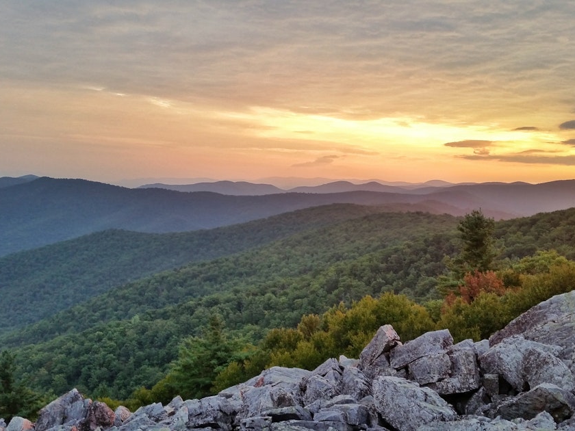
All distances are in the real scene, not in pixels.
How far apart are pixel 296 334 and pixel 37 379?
6552 centimetres

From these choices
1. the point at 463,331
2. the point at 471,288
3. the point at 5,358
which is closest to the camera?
the point at 463,331

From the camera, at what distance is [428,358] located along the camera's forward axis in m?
16.4

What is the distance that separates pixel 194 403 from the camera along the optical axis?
1829 cm

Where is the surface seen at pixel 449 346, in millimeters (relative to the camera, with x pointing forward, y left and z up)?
(17272, -6028, -4881)

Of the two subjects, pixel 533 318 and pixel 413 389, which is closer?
pixel 413 389

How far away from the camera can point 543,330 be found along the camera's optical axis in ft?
56.1

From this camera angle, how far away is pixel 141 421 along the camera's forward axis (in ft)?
63.3

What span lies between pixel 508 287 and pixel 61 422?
1166 inches

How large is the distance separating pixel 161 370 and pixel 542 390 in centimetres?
7258

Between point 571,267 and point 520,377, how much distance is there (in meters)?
13.7

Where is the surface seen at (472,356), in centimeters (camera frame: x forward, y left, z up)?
(1541, -617, -469)

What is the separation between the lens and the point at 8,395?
41214 millimetres

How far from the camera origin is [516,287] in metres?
34.0

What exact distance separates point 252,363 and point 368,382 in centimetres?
1707

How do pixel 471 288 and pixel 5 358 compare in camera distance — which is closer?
pixel 471 288

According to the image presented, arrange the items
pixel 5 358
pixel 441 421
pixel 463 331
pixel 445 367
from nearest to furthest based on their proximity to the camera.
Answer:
pixel 441 421 < pixel 445 367 < pixel 463 331 < pixel 5 358

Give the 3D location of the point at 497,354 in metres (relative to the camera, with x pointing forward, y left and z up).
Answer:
(14.99, -6.84, -4.51)

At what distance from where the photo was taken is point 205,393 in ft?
113

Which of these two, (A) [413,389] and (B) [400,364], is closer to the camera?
(A) [413,389]

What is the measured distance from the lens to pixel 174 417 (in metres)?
18.5

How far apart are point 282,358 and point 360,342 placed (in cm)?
521

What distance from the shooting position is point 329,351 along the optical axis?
1179 inches
